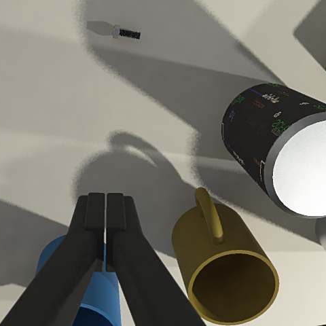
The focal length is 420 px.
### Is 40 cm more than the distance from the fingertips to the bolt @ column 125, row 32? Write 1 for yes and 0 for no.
1

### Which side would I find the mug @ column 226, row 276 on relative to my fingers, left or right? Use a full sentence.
With the gripper as reference, the mug @ column 226, row 276 sits to the right.

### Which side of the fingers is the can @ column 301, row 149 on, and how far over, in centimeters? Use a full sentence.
Measured left/right from the fingertips, the can @ column 301, row 149 sits 12.2 cm right.

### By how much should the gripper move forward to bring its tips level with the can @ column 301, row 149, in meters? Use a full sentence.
In the gripper's forward direction, the gap from the tips to the can @ column 301, row 149 measures 0.091 m.

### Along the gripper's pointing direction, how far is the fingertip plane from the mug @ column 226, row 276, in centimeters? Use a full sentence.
Measured along the approach axis, the fingertips are short of the mug @ column 226, row 276 by 17.6 cm.

